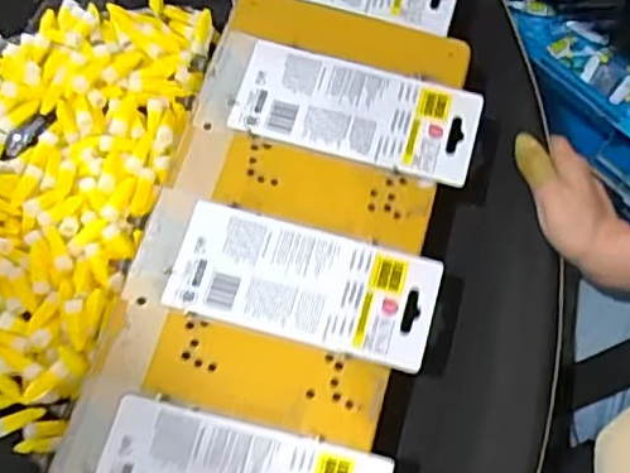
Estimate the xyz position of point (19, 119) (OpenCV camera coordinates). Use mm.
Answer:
(-202, -80, 506)

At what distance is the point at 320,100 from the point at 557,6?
0.560 meters

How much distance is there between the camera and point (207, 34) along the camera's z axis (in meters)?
0.529

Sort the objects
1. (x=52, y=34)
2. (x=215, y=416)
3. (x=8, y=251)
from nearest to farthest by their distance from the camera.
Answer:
(x=215, y=416) < (x=8, y=251) < (x=52, y=34)

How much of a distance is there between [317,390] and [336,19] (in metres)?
0.262

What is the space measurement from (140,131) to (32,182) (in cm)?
7.8

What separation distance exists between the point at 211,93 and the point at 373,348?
202mm

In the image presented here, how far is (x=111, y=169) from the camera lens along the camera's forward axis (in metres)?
0.484

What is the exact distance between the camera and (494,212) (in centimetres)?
49.9

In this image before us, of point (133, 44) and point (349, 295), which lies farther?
point (133, 44)

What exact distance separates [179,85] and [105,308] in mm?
166

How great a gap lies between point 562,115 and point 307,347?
1.662 feet

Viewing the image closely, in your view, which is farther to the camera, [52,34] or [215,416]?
[52,34]

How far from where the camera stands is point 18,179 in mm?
486

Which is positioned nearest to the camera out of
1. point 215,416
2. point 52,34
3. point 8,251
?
point 215,416

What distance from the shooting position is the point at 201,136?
0.473m

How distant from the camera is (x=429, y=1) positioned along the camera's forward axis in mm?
518

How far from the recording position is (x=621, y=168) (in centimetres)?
79.8

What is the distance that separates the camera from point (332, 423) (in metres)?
0.406

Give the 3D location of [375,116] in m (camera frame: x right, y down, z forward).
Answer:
(0.041, -0.080, 0.476)

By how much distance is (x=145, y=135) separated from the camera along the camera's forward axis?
49.9cm

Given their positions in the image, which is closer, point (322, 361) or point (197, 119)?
point (322, 361)

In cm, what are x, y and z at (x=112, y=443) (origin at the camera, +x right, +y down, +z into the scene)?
(-11.3, 11.7, 40.4)
